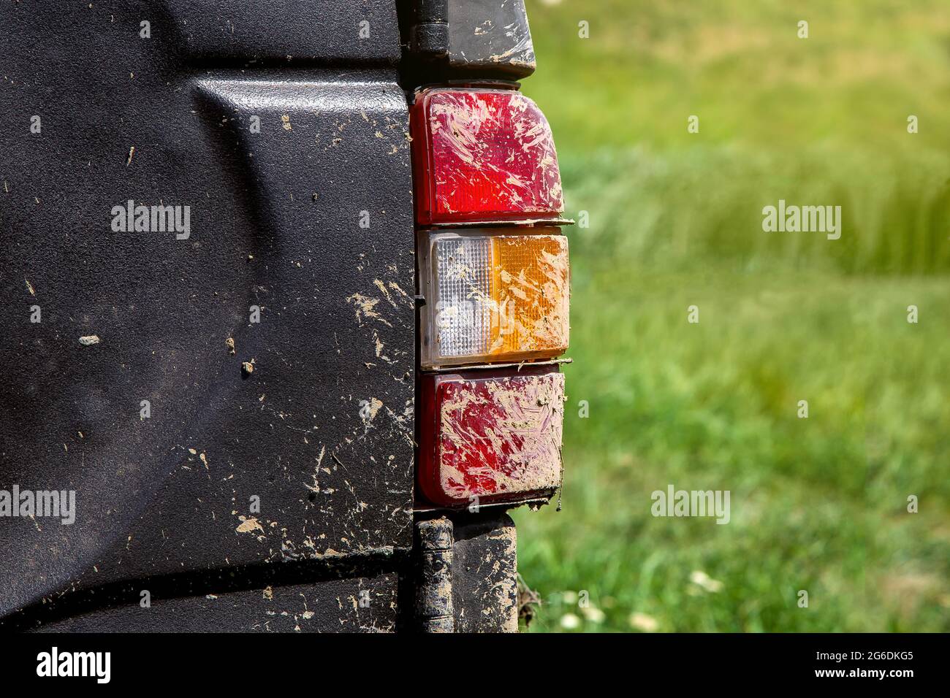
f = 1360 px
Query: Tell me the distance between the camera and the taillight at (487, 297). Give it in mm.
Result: Somewhere near 1044 mm.
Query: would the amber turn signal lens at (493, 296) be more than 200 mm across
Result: No
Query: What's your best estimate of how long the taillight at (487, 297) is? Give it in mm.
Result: Estimated 316 mm.
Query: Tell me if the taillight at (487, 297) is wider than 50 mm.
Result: Yes
